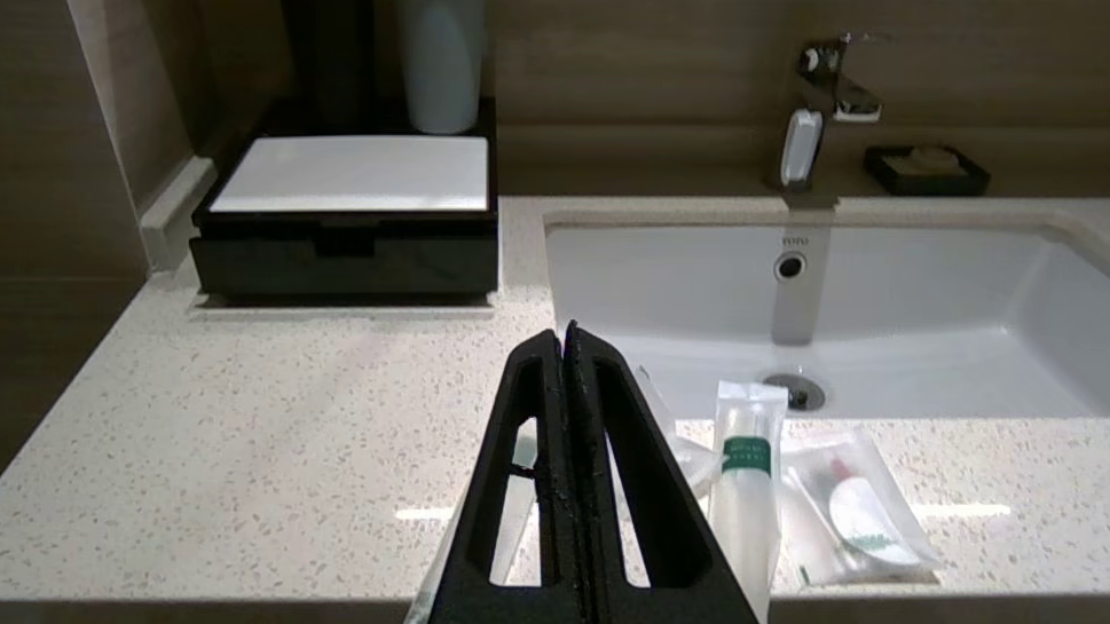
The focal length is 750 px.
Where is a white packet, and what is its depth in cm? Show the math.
Pixel: (859, 543)
Opposite edges: (785, 523), (906, 503)
Apparent span = sqrt((906 - 785)^2 + (523 - 503)^2) = 123 px
Physical span: about 6.4 cm
Distance = focal length * physical span / apparent span = 750 * 6.4 / 123 = 39.0 cm
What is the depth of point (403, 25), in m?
0.626
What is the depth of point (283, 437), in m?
0.449
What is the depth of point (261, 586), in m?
0.358
